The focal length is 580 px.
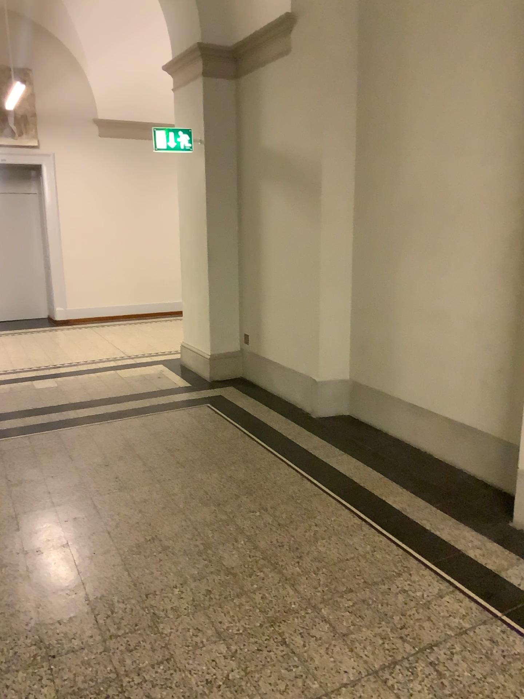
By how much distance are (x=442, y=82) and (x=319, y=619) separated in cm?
301

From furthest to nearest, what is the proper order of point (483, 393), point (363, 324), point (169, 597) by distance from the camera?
point (363, 324) → point (483, 393) → point (169, 597)

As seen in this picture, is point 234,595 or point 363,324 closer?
point 234,595

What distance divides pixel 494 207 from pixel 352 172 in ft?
4.49

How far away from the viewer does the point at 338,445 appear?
4035 millimetres

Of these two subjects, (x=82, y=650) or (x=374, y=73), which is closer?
(x=82, y=650)

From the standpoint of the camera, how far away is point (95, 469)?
11.9 feet

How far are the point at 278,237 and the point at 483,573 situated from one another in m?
3.13

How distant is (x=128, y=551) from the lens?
9.01 ft

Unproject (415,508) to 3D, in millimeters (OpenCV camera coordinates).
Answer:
(834, 899, 3145)

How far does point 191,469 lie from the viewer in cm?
366

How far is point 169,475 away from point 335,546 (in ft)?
3.98

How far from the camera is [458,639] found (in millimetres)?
2174

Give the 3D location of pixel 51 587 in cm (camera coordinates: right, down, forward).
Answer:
(-90, 105, 249)

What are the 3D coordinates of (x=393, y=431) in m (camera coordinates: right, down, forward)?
(0.96, 0.65, 4.23)

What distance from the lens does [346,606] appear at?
236cm

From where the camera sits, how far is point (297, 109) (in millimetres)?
4426

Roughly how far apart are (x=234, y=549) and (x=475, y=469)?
1.62 m

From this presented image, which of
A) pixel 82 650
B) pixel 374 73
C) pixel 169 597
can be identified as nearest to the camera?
pixel 82 650

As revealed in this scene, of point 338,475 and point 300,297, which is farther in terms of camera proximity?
point 300,297

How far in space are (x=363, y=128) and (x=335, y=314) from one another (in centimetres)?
138

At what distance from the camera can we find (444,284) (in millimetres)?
3619

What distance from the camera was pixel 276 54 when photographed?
4.74 meters
